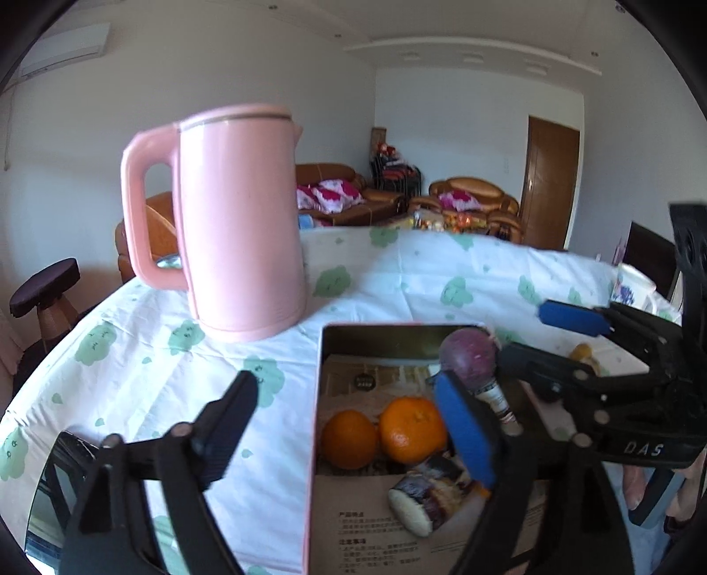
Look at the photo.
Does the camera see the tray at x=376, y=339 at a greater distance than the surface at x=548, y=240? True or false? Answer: False.
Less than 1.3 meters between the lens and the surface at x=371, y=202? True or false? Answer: False.
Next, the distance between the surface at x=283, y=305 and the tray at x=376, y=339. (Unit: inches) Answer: Roughly 4.2 inches.
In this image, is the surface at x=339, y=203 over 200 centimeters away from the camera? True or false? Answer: True.
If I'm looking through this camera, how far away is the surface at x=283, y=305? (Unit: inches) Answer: Roughly 11.0 inches.
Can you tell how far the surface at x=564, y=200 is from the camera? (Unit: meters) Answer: Roughly 2.898 meters.
